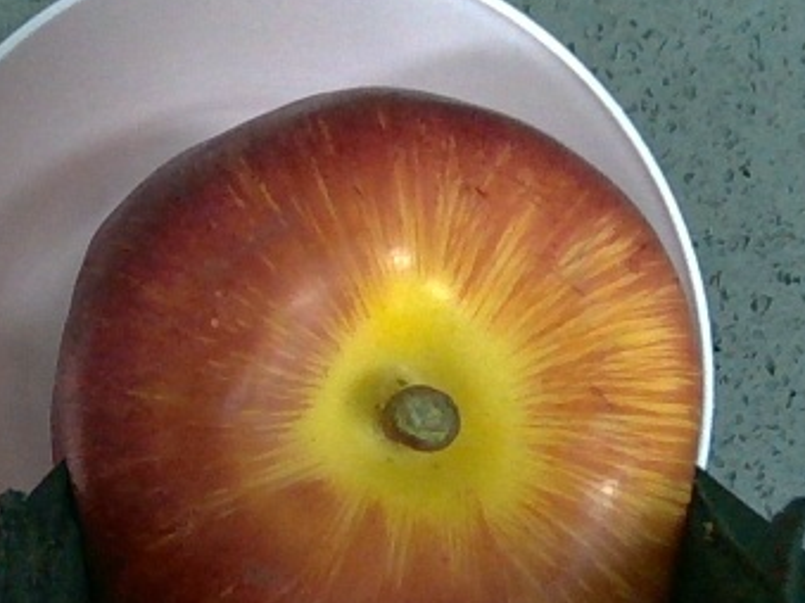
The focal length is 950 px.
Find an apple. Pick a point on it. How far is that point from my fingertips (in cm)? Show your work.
Where the fingertips would meet: at (375, 495), depth ≈ 10.2 cm
Apple: at (378, 385), depth ≈ 8.9 cm
Forward = object depth − fingertip depth = 8.9 − 10.2 = -1.3 cm
Right of the fingertips ≈ -0.1 cm
Down from the fingertips ≈ -1.3 cm
Distance = √(forward² + right² + down²) = √((-1.3)² + (-0.1)² + (-1.3)²) = 1.8 cm
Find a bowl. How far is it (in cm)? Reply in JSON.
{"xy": [241, 10], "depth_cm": 13.9}
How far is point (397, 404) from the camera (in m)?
0.087
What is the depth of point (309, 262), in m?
0.089
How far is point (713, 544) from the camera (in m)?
0.086
